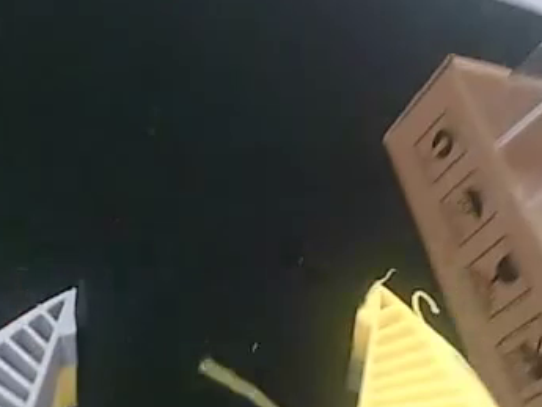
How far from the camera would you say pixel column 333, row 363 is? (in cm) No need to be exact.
Approximately 28 cm.
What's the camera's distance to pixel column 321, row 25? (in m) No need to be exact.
Approximately 0.41 m.
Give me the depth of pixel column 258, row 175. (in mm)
Approximately 323 mm.
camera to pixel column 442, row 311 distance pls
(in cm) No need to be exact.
Approximately 32 cm.
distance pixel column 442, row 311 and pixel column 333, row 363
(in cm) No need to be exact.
Approximately 6 cm.
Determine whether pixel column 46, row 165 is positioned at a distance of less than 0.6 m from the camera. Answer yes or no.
Yes.
